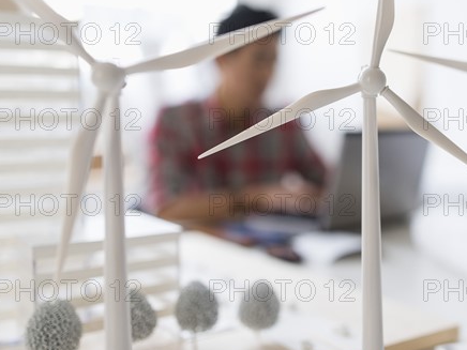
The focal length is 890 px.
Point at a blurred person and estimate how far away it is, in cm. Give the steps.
Pixel: (239, 164)
Edges: (207, 224), (269, 12)
Span in pixels = √((269 − 207)² + (224 − 12)²) = 221 px
Real span ≈ 64.0 cm
Depth = focal length × real span / span in pixels = 890 × 64.0 / 221 = 257.7 cm
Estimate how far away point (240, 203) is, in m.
2.406
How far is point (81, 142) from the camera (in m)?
1.198
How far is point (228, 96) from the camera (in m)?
2.649
